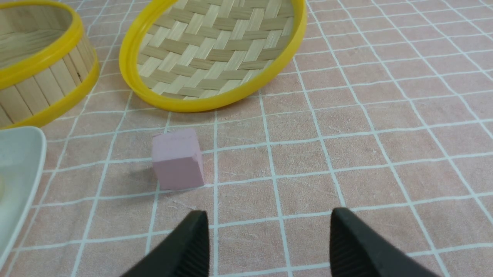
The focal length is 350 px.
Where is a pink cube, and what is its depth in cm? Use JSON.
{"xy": [177, 158], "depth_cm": 26.7}
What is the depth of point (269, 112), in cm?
35.6
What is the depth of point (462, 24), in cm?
46.4
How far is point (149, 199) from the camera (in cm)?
28.3
